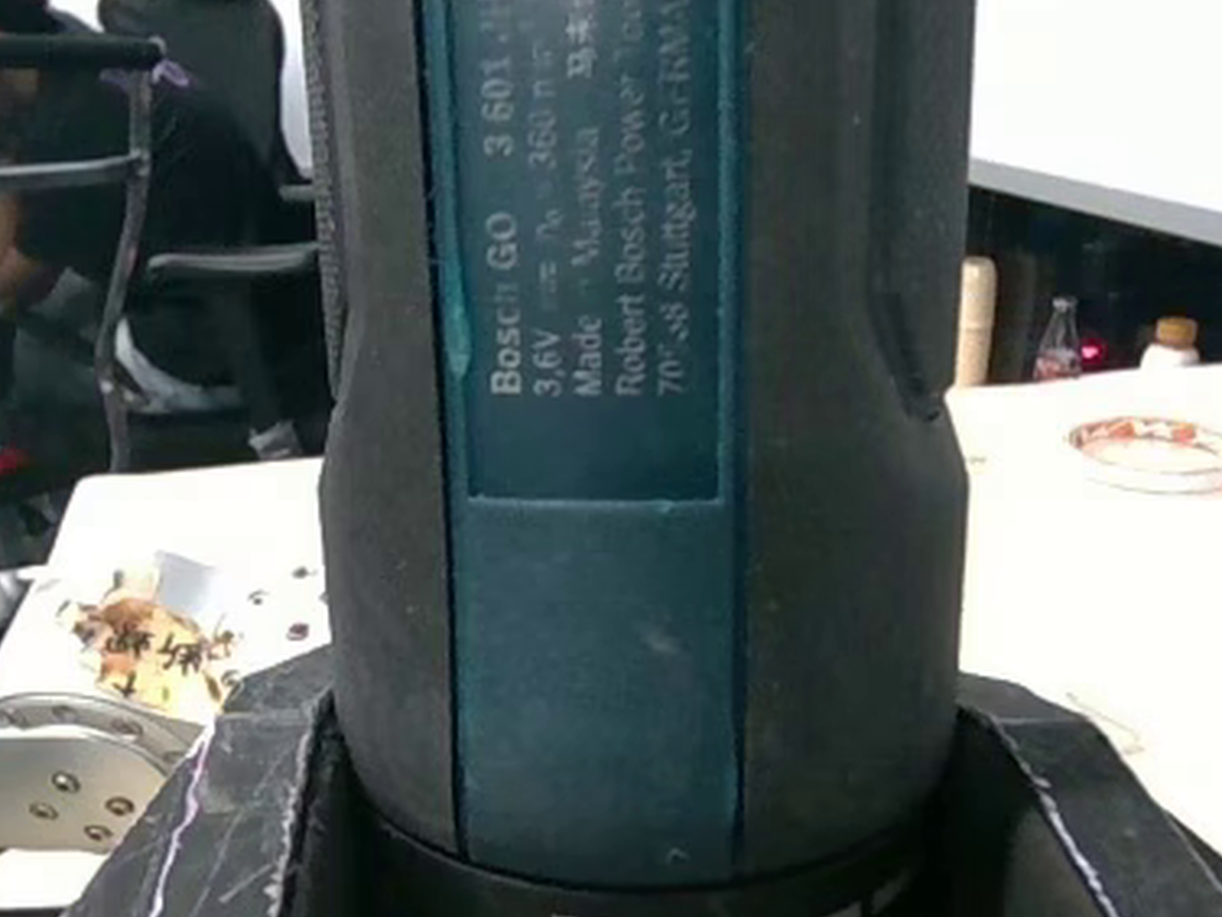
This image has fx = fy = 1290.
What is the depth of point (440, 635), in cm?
6.8
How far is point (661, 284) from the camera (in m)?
0.061
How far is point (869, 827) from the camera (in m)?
0.071
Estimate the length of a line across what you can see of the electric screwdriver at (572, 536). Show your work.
Actual span ≈ 3.5 cm
Opposite edges: (326, 536), (963, 536)
Span in the image = 963 - 326 = 637 px
